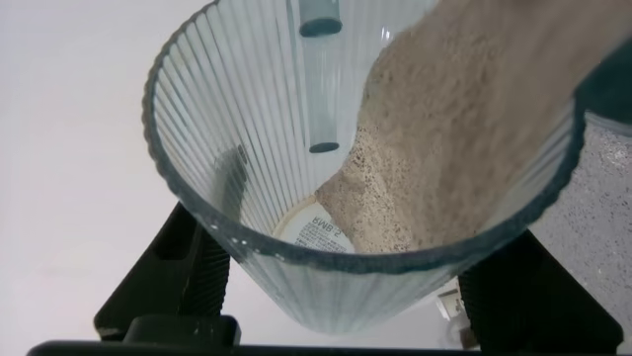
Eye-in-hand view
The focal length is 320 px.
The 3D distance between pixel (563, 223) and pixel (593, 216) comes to 63 mm.
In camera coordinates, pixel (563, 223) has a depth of 355 mm.
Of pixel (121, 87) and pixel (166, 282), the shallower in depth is pixel (166, 282).
